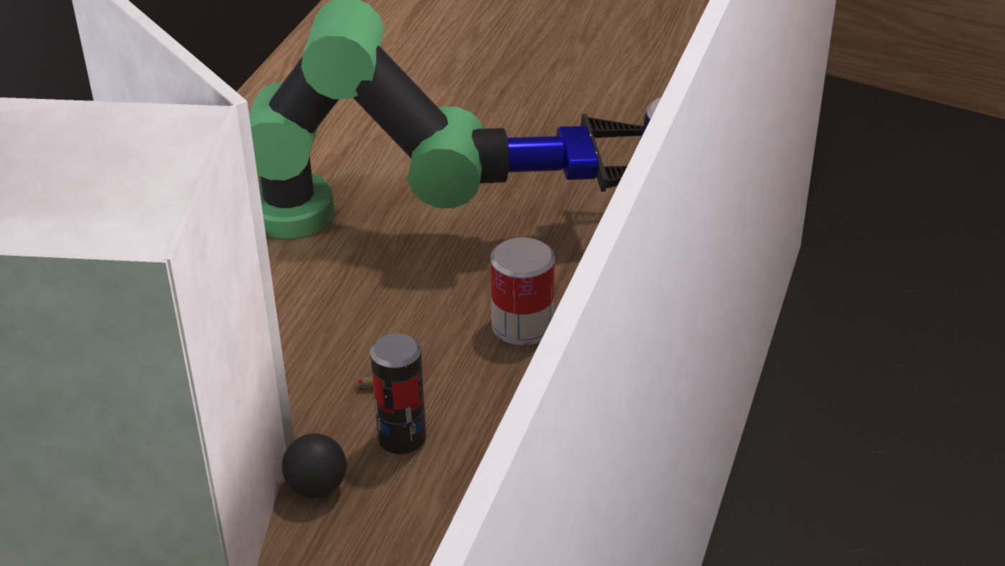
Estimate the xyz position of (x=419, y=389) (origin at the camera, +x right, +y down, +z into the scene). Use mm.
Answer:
(-87, 112, 1544)

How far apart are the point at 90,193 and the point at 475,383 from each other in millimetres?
592

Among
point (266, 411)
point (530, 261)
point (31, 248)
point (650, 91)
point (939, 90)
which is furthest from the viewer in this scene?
point (939, 90)

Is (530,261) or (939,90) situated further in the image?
(939,90)

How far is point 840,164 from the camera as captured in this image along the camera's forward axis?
11.070 ft

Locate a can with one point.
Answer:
[398,393]

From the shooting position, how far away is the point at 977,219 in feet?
10.504

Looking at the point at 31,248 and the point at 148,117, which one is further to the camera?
the point at 148,117

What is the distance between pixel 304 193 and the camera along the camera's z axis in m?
1.888

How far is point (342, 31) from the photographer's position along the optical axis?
1720 mm

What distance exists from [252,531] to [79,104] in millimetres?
444

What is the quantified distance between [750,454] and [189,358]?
1.631 meters

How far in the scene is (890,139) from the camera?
3451 millimetres

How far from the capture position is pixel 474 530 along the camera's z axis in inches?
38.33

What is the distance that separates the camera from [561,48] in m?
2.271

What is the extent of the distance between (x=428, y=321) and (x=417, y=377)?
239 mm

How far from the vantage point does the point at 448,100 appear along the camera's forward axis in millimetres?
2157

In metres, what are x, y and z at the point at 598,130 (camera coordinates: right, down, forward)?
(0.120, -0.191, 1.844)
